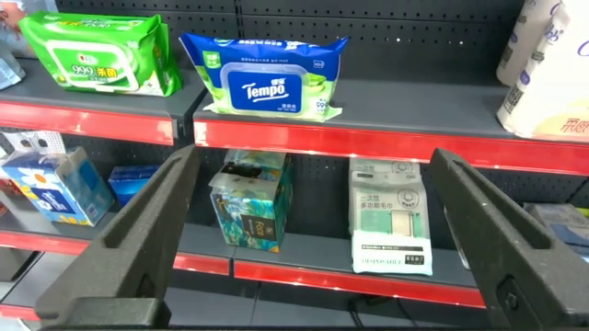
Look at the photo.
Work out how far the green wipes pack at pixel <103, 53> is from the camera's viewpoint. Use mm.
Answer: Maybe 415 mm.
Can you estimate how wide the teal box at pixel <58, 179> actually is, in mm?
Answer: It's about 203 mm across.
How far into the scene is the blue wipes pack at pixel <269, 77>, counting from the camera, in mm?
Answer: The camera is 379 mm from the blue wipes pack at pixel <269, 77>.
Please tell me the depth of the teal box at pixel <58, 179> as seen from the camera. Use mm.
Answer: The depth is 650 mm.
